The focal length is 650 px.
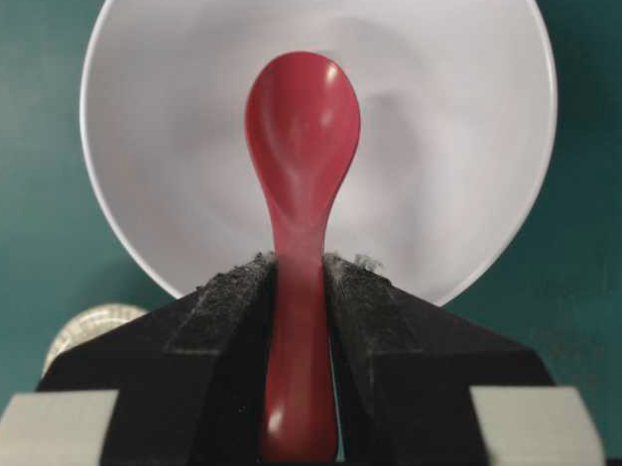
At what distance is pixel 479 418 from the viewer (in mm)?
76

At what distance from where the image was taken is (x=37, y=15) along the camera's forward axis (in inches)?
11.21

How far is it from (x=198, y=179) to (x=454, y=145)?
0.318 ft

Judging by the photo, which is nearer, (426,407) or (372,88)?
(426,407)

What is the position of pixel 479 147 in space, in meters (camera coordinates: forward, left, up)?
(0.230, -0.060, 0.031)

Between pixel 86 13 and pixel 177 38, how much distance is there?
7.1cm

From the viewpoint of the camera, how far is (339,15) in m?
0.250

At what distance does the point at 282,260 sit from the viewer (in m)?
0.165

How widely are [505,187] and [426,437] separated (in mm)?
152

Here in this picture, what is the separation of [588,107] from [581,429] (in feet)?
0.698

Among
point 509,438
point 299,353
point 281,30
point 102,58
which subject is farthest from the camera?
point 281,30

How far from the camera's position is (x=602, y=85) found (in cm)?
25.7

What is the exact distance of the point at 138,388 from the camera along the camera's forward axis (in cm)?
8.2

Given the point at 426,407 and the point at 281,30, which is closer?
the point at 426,407

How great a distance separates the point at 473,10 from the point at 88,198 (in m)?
0.175

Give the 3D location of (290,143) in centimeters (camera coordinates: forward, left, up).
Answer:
(17.8, 0.6, 2.5)

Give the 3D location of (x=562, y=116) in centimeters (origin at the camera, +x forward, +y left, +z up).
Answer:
(25.9, -10.1, 4.7)

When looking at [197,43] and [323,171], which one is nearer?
[323,171]

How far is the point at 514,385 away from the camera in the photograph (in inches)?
3.20

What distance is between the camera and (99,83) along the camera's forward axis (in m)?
0.218

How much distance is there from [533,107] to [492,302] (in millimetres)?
87

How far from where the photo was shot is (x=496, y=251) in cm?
19.7

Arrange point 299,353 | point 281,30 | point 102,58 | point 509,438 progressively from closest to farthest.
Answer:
point 509,438, point 299,353, point 102,58, point 281,30
